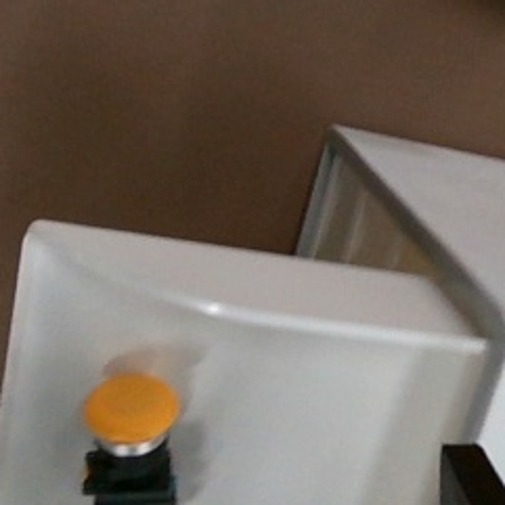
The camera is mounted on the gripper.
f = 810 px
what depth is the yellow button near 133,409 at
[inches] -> approx. 12.8in
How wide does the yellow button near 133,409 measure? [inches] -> approx. 1.5in
